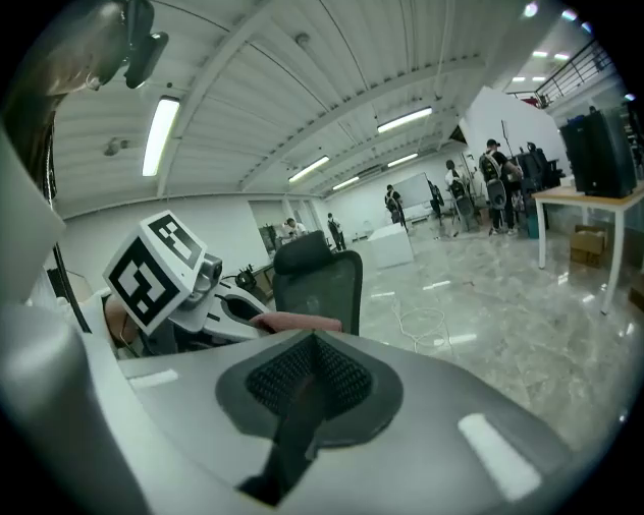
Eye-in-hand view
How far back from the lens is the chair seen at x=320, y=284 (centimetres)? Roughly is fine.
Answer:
70 cm.
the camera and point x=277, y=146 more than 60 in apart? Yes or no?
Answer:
Yes.
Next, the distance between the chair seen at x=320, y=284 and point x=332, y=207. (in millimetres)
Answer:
5381 mm.
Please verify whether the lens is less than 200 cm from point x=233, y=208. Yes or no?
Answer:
No.
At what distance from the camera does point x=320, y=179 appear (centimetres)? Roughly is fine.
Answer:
484 cm.
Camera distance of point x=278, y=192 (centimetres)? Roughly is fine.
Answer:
469 cm.
